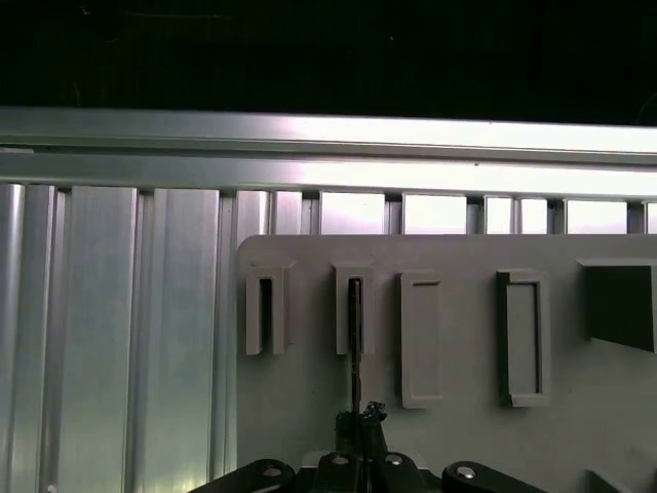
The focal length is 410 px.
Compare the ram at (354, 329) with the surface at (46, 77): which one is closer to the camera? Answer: the ram at (354, 329)
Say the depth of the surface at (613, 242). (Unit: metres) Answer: 0.191m
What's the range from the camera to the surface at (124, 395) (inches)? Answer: 7.4in
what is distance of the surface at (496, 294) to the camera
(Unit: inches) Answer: 7.4in
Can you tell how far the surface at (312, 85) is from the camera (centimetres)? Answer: 89.4cm
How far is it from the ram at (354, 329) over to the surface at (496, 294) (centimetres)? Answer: 7.1cm
